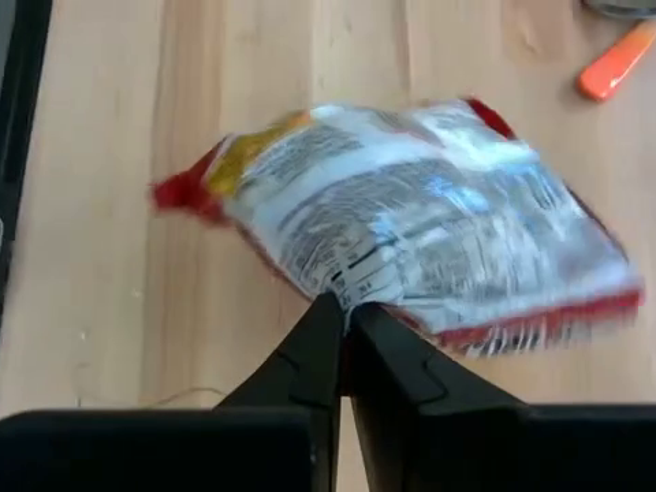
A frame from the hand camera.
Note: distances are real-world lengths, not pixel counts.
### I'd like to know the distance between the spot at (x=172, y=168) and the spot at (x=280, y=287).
3.0 in

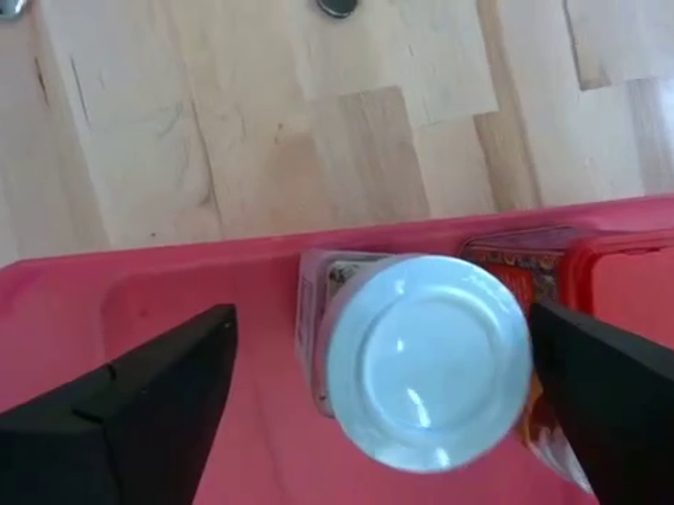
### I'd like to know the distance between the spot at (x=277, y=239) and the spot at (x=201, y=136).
2.0 in

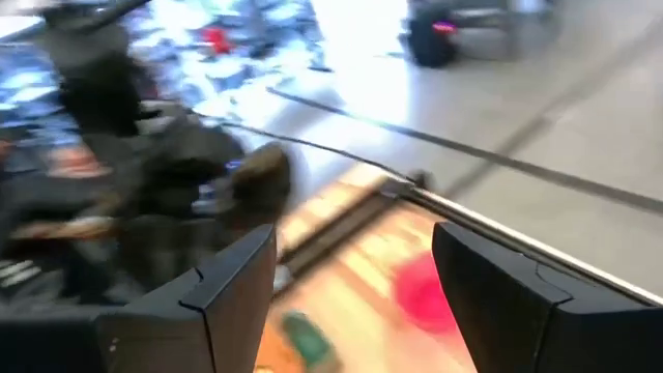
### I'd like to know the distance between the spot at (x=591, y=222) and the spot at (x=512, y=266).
69.4 in

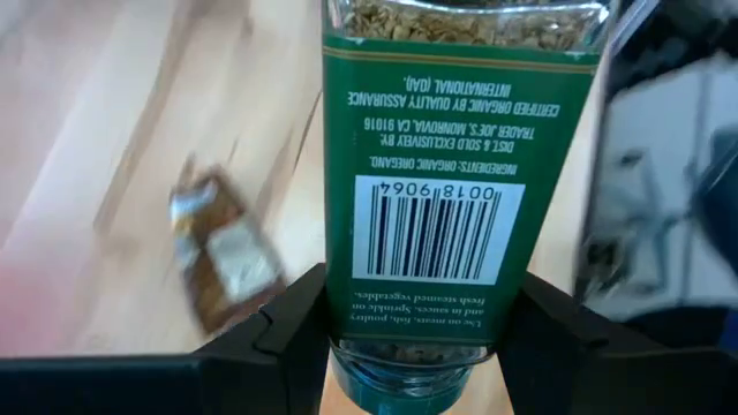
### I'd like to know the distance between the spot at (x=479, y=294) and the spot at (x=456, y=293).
0.2 in

